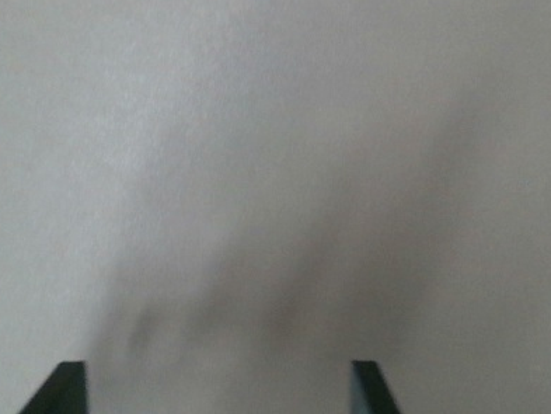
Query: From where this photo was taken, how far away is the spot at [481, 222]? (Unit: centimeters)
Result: 22.1cm
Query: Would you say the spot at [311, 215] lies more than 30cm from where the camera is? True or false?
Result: false
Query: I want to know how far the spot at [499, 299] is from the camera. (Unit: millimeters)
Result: 223mm
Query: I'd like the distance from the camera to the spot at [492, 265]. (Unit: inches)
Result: 8.7in
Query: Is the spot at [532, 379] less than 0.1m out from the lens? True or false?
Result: false
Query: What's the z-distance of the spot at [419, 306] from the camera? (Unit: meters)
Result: 0.220m
